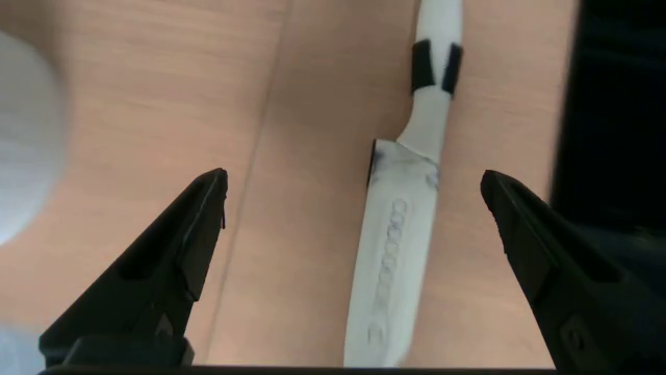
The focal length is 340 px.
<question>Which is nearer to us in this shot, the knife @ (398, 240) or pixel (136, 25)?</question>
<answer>The knife @ (398, 240).</answer>
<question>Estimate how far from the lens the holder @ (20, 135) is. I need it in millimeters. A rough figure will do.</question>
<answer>Approximately 203 millimeters.</answer>
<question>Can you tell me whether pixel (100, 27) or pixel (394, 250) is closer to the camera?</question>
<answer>Pixel (394, 250).</answer>
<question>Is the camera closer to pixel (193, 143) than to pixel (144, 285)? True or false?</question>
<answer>False.</answer>
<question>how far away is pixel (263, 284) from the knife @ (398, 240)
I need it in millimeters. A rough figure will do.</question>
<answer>Approximately 95 millimeters.</answer>
